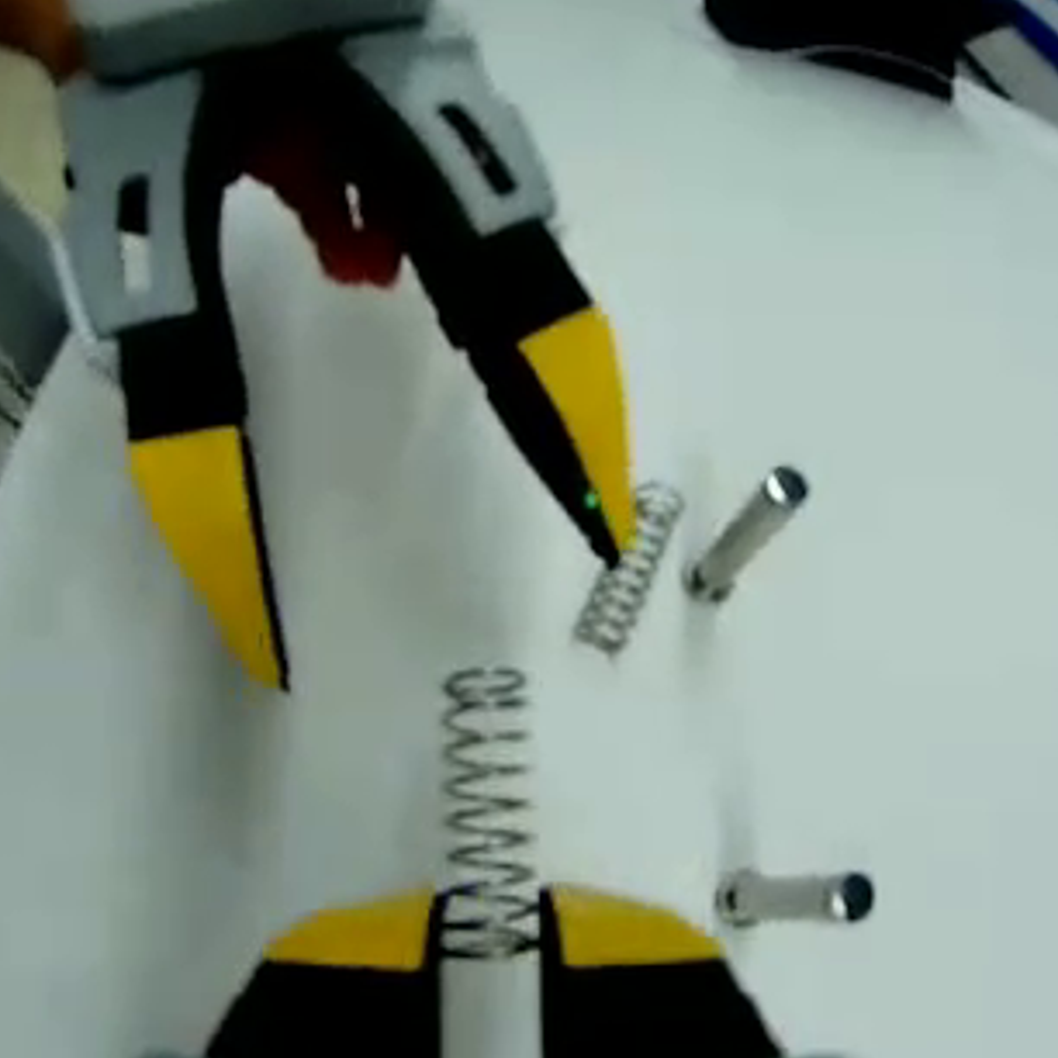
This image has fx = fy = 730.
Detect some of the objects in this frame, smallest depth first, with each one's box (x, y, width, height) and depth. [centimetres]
- silver metal pin: [685, 467, 124, 138], 16.5 cm
- silver metal pin: [716, 871, 159, 56], 16.7 cm

